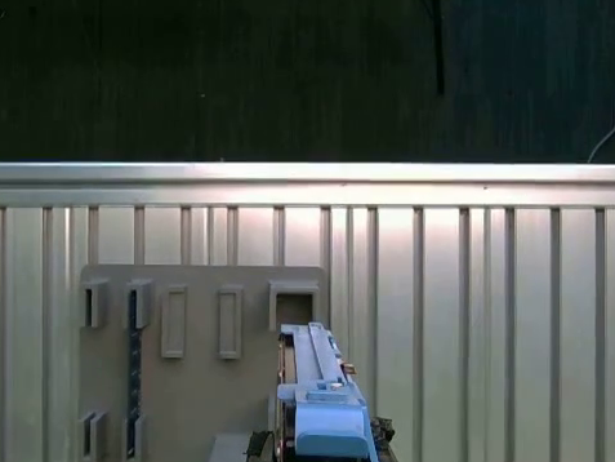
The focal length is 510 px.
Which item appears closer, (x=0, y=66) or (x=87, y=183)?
(x=87, y=183)

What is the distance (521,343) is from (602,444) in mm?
114

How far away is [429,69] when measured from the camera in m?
1.28

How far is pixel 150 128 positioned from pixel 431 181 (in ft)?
3.15

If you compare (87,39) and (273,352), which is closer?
(273,352)

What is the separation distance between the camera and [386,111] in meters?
1.27

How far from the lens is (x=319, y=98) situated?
1.26m

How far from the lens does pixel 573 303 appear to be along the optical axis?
0.44 meters

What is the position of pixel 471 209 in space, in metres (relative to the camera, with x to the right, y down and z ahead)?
(0.140, -0.018, 0.441)

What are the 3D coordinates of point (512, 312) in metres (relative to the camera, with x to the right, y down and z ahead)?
(0.176, 0.070, 0.442)

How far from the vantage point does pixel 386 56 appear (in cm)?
127.2

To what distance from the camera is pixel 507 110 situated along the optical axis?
1288mm

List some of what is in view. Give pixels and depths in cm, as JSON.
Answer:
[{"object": "grey holder block", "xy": [196, 374], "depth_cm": 41.7}, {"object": "disk", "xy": [321, 401], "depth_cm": 13.6}]

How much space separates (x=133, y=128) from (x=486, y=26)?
0.91 metres

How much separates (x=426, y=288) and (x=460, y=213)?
0.07 m

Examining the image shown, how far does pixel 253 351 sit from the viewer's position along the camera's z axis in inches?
16.55

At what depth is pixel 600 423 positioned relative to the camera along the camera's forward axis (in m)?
0.44
